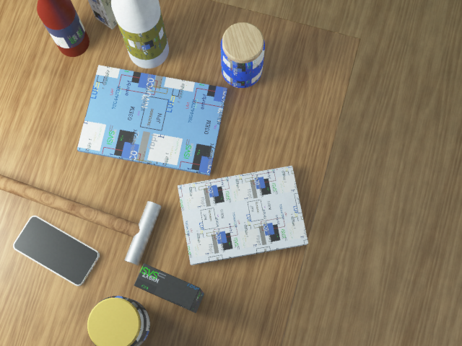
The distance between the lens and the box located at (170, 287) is 969 millimeters.
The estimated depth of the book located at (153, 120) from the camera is 1199 millimeters.
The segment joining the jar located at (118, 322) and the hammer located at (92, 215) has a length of 212 millimeters.
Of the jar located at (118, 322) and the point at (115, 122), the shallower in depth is the jar located at (118, 322).
